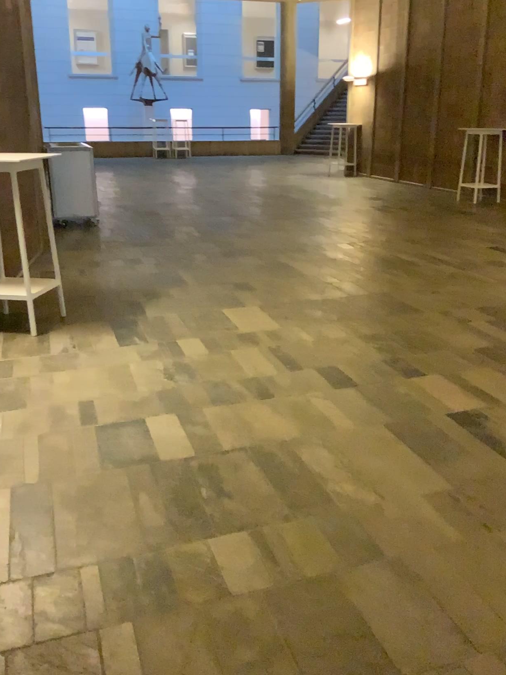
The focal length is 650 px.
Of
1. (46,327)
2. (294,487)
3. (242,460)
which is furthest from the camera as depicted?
(46,327)

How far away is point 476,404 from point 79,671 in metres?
2.37

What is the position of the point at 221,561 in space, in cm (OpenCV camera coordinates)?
(-11, 77, 227)

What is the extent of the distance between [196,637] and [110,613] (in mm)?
288

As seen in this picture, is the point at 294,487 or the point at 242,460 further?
the point at 242,460

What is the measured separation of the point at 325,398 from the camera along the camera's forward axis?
11.5 feet

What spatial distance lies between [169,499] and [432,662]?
1.16 m

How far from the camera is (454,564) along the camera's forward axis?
225 cm

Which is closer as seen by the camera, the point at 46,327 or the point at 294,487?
the point at 294,487

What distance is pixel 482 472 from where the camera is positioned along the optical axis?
2.81 m

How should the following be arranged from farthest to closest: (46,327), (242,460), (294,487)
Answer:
(46,327) → (242,460) → (294,487)

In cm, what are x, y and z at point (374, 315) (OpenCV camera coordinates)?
(90, -16, 479)

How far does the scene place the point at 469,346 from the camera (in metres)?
4.25

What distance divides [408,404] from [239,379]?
0.95 m

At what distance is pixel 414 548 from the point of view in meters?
2.33

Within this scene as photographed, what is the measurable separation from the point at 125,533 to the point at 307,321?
2553 mm

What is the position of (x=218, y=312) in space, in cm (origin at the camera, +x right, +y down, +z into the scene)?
(-26, -19, 485)

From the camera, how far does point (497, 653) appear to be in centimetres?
191

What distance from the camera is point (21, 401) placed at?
3.48 metres

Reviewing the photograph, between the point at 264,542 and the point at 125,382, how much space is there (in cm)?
161

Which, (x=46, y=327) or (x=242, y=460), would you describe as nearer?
(x=242, y=460)

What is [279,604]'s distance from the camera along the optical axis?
2.09 m

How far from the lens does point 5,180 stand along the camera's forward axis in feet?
15.1
